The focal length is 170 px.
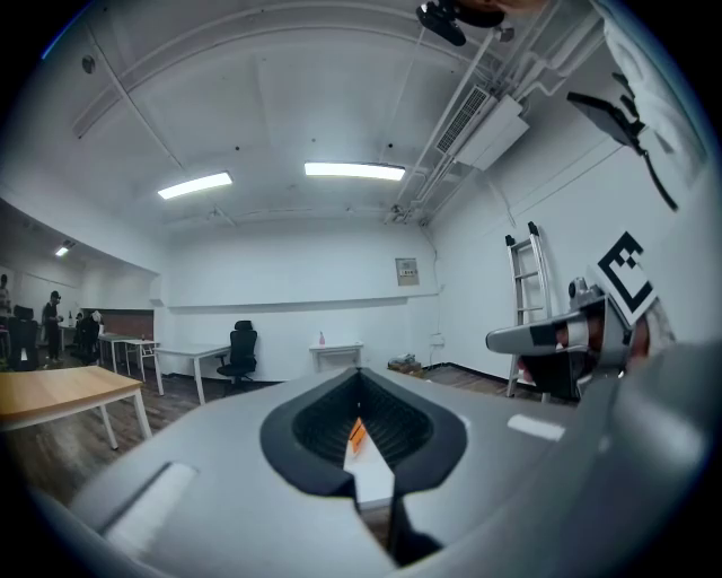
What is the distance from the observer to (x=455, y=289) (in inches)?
99.55

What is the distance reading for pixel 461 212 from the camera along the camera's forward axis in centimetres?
223.0

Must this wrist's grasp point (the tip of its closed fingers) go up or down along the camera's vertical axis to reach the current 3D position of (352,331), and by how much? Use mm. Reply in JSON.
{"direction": "down", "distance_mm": 646}

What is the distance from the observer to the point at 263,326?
251.3 centimetres

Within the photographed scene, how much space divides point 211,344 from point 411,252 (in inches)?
150.43

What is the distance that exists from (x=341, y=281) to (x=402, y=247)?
127.3 cm

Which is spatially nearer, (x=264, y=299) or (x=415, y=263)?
(x=264, y=299)

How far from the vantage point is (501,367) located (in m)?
1.639

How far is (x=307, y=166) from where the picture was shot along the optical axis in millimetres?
1490

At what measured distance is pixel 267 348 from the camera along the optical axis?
2.471 m

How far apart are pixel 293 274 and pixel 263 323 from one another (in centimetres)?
93.6

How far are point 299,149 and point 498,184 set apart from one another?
249.2 centimetres

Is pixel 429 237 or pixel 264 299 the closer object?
pixel 264 299

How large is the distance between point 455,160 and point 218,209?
11.147 ft

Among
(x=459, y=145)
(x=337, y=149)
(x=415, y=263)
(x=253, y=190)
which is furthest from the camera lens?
(x=415, y=263)

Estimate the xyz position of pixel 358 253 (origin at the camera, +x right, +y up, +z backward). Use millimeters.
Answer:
(11, 598, -2866)

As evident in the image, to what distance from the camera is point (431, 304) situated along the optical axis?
289.5 cm

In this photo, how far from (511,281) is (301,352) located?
3033 millimetres

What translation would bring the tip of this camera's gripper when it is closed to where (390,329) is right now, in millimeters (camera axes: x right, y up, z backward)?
(555, -635, -2689)

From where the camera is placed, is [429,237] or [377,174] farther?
[429,237]

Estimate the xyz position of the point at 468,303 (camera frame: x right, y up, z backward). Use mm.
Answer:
(1638, -217, -2245)

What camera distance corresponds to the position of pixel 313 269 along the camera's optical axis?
2715 millimetres

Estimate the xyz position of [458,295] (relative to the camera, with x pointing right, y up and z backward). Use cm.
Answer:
(159.4, -10.8, -245.6)

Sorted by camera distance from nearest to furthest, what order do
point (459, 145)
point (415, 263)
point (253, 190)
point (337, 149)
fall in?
point (459, 145) < point (337, 149) < point (253, 190) < point (415, 263)

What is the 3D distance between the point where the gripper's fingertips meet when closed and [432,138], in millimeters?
2147

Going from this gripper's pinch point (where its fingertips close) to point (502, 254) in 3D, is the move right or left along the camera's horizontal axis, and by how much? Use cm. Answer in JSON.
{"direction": "right", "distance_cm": 171.8}

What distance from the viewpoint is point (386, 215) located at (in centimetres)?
292.4
